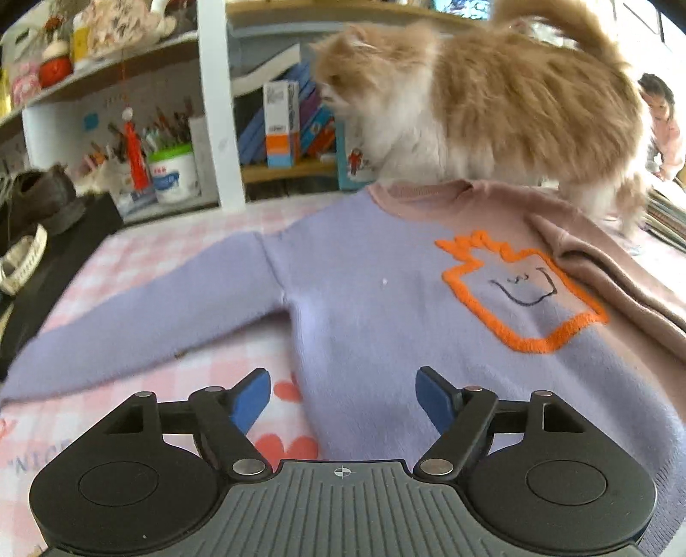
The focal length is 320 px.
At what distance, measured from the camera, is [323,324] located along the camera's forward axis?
0.21m

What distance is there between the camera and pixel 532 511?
0.134 ft

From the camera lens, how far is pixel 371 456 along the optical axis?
142 mm

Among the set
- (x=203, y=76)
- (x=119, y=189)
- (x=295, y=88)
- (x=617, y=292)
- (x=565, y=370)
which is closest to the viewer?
(x=565, y=370)

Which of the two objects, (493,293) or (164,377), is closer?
(164,377)

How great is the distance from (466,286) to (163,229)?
41.3 centimetres

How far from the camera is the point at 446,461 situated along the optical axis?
61 mm

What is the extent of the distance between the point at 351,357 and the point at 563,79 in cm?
42.6

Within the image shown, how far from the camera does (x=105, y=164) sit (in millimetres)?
456

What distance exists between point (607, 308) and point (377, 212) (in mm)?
271

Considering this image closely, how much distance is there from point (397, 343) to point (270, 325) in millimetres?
94

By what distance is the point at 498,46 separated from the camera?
0.28 metres

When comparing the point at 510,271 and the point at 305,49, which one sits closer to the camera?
the point at 510,271

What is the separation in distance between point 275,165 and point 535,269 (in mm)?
409

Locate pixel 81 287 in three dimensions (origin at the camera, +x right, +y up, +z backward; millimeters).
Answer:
(-312, 9, -284)

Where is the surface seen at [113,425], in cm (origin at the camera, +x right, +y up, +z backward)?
(-6.5, -3.6, -6.7)

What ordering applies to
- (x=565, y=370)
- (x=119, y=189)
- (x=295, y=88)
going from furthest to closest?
(x=119, y=189), (x=295, y=88), (x=565, y=370)

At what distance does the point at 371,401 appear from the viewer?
168 mm

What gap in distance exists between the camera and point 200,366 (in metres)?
0.20

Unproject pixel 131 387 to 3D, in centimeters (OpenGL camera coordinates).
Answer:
(-14.8, -6.4, -18.0)

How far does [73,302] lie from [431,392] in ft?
1.20

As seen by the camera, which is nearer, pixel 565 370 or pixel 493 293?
pixel 565 370

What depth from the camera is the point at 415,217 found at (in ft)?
1.18
